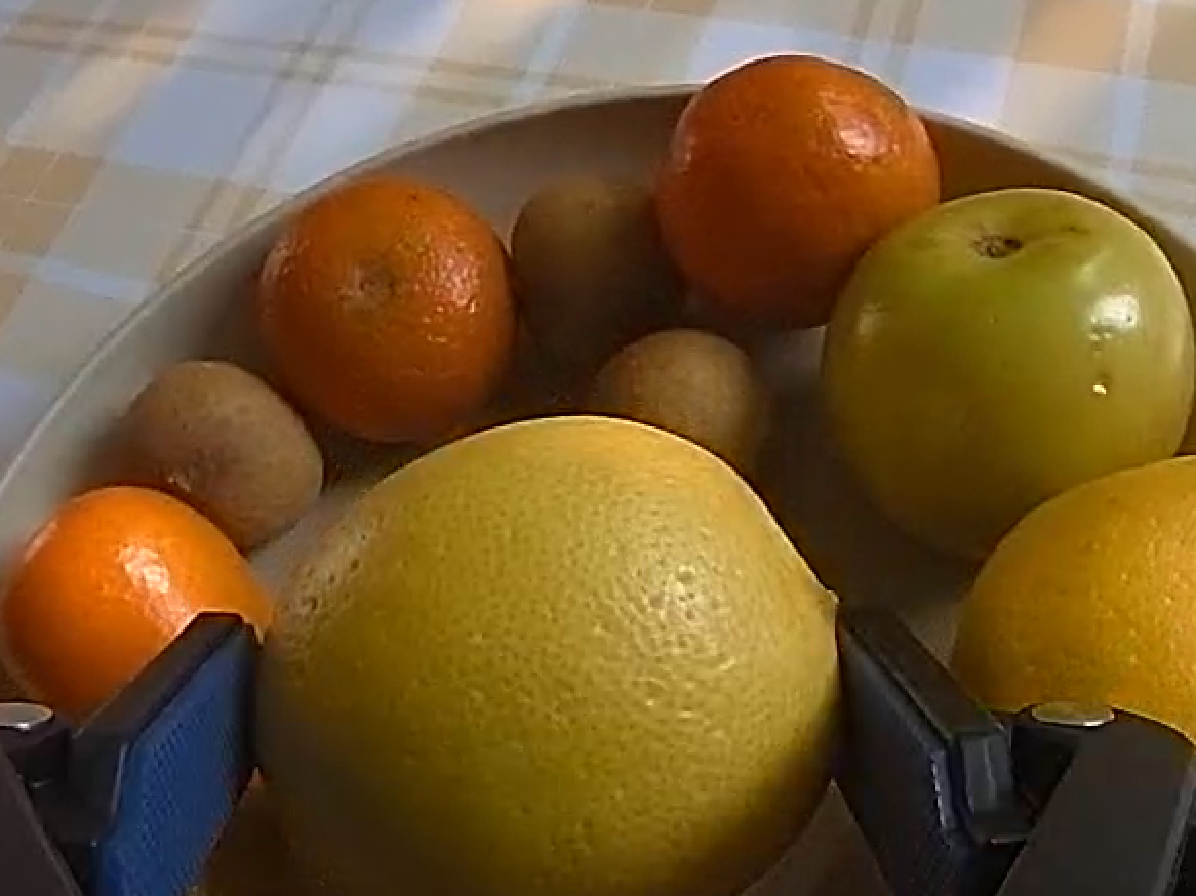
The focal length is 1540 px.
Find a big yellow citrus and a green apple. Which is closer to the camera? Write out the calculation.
Big yellow citrus: pixel (550, 679), depth ≈ 11.1 cm
Green apple: pixel (1006, 372), depth ≈ 17.1 cm
Depths: 11.1 < 17.1
Closer to the camera: big yellow citrus
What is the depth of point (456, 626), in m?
0.113
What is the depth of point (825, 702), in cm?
11.9
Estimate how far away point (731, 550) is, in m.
0.119
